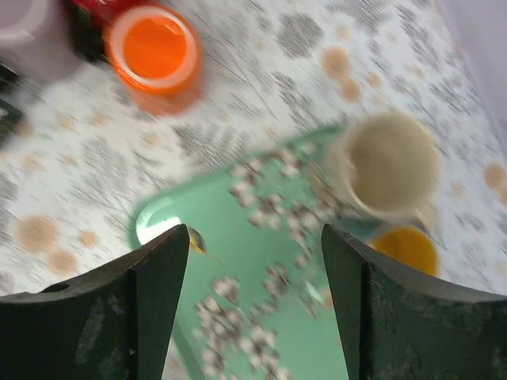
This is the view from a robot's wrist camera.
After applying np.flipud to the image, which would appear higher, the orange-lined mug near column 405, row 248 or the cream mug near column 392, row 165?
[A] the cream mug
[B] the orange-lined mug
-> [B] the orange-lined mug
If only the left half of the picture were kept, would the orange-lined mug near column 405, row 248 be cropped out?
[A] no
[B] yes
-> [B] yes
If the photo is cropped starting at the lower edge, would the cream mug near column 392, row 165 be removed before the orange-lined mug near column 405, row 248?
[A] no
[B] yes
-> [A] no
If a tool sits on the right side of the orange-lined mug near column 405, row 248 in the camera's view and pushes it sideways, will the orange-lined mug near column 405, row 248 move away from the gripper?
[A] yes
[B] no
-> [B] no
